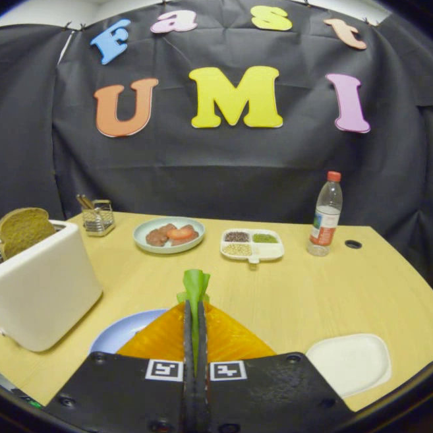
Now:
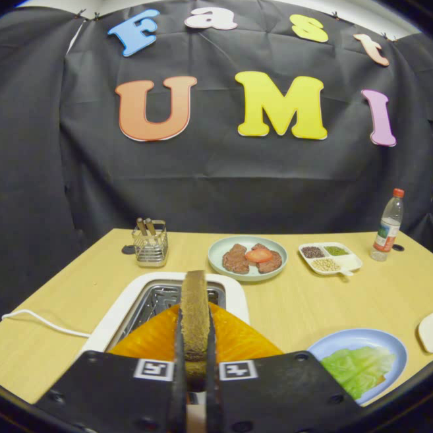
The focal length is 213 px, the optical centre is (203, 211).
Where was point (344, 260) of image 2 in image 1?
[264, 248]
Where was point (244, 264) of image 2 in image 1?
[161, 239]
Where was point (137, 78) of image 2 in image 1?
[111, 83]
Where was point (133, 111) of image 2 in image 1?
[107, 112]
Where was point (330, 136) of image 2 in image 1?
[286, 124]
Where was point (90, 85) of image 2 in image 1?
[76, 91]
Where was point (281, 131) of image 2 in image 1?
[232, 121]
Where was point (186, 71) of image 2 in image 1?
[150, 74]
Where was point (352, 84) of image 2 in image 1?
[317, 70]
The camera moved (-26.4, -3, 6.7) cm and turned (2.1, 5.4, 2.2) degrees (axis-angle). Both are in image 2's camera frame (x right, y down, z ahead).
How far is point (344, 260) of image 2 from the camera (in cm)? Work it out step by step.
In image 1: (264, 248)
Lens distortion: too large to triangulate
Depth by eye ≈ 46.3 cm
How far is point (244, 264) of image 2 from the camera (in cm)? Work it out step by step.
In image 1: (161, 239)
Lens distortion: too large to triangulate
Depth by eye ≈ 49.1 cm
